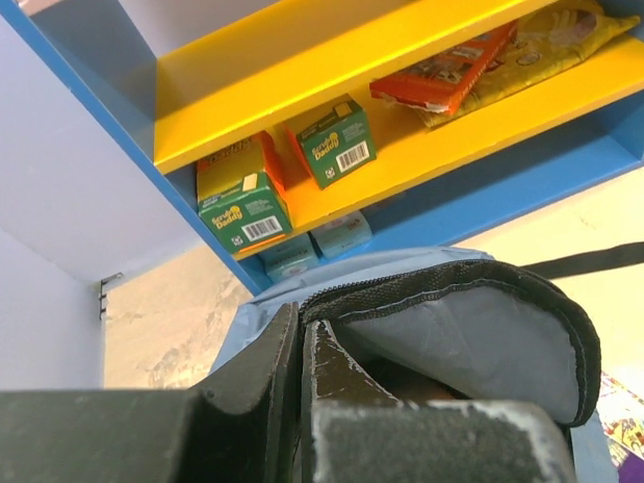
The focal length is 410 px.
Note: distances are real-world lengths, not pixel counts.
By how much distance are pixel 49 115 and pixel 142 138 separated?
258mm

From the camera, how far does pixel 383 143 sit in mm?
453

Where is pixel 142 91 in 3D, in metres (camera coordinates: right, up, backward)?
(-0.163, 0.136, -0.368)

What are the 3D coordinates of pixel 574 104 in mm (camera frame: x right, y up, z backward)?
(253, 137, -401)

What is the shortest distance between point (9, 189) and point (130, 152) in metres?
0.346

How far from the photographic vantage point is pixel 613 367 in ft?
1.249

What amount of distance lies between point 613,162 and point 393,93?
0.982 feet

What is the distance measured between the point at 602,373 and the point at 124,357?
58.2 centimetres

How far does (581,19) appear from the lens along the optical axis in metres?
0.440

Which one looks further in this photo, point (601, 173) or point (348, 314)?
point (601, 173)

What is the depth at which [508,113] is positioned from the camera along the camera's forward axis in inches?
16.55

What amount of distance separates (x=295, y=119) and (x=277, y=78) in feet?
0.223

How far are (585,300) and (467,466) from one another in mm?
480

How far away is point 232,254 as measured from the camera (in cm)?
42.2

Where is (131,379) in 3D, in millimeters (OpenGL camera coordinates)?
(-259, -187, -546)

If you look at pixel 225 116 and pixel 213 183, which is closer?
pixel 225 116

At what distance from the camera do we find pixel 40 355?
0.524m

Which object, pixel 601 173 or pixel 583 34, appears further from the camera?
pixel 601 173

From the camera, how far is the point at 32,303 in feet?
1.823

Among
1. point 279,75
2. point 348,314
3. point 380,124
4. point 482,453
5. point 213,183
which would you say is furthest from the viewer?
point 380,124

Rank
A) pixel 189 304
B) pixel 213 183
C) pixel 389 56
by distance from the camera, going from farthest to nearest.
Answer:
1. pixel 189 304
2. pixel 213 183
3. pixel 389 56

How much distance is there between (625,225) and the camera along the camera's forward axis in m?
0.458

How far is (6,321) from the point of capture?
0.503 meters
